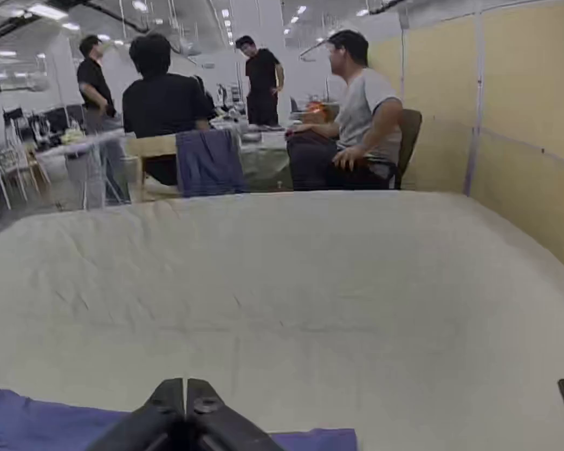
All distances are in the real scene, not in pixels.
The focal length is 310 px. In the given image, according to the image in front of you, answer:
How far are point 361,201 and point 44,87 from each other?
8.018 metres

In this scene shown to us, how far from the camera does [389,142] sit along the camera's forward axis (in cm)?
147.9

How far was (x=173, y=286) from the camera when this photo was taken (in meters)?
0.628

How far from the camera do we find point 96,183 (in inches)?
75.30

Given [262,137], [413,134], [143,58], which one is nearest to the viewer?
[143,58]

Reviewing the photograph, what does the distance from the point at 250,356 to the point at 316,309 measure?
16.7 centimetres

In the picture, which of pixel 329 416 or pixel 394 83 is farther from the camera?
pixel 394 83

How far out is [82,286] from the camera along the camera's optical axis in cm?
60.3

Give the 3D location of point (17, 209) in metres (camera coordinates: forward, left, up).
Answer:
(2.775, 3.181, 0.274)

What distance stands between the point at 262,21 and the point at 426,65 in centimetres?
502.5

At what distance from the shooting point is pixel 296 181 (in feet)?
5.141

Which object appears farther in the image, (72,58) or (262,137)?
(72,58)

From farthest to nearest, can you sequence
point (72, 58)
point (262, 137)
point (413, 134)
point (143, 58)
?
point (72, 58), point (262, 137), point (413, 134), point (143, 58)

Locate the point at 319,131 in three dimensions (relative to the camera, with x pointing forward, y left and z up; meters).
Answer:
(1.802, -0.240, 0.554)

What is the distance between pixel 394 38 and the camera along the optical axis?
91.56 inches

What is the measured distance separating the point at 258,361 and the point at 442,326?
35.3 centimetres

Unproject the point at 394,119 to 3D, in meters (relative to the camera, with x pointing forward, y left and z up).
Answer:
(1.377, -0.552, 0.489)

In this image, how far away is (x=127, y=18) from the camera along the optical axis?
582.4 centimetres

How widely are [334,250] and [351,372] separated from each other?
14.74 inches

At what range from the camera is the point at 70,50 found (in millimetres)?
5369

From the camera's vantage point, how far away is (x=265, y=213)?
997 mm

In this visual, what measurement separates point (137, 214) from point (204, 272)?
1.675 feet

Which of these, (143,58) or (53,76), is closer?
(143,58)
